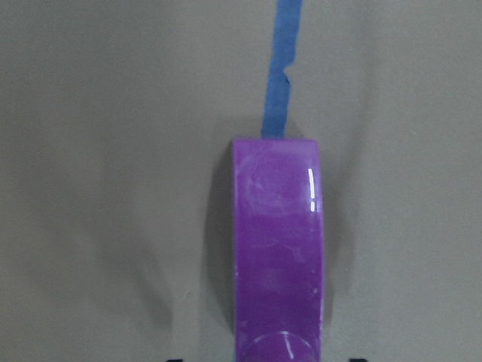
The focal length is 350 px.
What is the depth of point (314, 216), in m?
0.122
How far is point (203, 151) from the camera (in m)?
0.146
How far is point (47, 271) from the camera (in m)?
0.154
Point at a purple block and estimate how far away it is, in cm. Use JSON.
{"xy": [279, 207], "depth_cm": 12.1}
